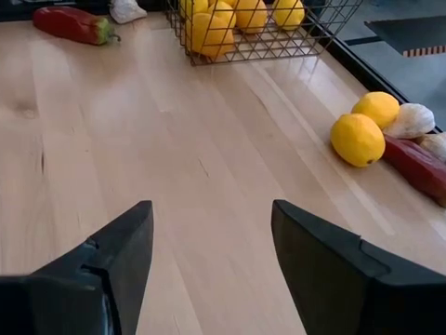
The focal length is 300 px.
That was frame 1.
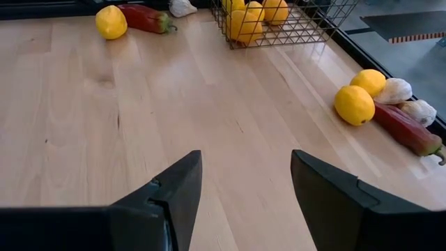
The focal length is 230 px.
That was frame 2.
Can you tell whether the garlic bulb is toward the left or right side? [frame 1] right
